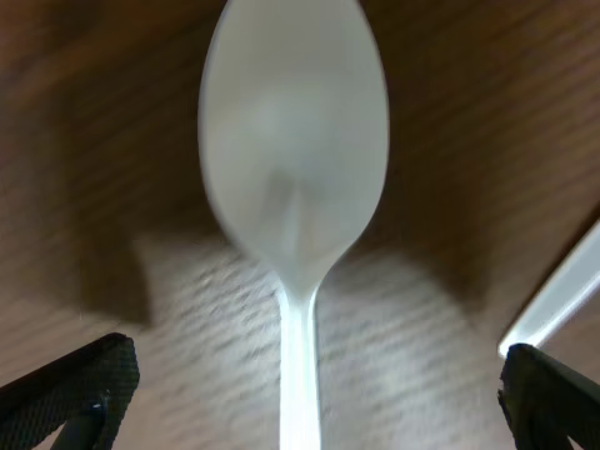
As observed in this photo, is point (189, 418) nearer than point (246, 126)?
No

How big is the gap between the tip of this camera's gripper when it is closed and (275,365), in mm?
17

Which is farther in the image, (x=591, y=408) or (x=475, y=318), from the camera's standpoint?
(x=475, y=318)

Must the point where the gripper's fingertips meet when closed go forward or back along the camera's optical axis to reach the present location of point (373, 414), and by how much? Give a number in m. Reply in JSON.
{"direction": "forward", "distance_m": 0.018}

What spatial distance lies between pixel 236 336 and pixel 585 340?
9.2 cm

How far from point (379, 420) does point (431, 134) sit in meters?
0.080

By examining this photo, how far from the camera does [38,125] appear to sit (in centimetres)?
9.0

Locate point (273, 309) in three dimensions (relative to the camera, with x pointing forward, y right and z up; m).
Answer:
(0.103, -0.007, -0.021)

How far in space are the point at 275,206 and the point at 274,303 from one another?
0.084 feet

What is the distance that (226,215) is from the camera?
0.094m

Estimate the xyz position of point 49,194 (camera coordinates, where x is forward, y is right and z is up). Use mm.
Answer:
(95, -57, 7)

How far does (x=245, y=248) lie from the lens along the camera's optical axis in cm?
9.8

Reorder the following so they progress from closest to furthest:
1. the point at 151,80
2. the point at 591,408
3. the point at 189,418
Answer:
the point at 591,408 < the point at 151,80 < the point at 189,418

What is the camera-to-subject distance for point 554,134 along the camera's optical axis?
3.47 inches

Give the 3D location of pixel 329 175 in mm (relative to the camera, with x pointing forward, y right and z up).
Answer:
(90, 7, 11)

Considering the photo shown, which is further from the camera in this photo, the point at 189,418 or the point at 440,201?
the point at 189,418

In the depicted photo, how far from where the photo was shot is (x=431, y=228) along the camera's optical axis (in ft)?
0.313

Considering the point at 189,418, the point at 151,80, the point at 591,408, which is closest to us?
the point at 591,408

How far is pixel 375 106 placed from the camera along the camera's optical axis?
0.280 feet

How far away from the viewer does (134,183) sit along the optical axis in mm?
94

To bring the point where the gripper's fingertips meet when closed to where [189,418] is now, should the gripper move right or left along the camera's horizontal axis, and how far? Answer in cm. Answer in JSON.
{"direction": "left", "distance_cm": 3.5}

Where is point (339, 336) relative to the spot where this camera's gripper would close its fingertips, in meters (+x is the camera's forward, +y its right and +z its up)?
(0.011, 0.007, 0.005)

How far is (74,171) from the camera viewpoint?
0.093 metres

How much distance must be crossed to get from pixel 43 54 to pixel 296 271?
2.82 inches

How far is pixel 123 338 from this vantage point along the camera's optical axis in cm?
9.3

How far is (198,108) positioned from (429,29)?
0.051 metres

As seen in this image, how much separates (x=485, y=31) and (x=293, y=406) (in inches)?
4.09
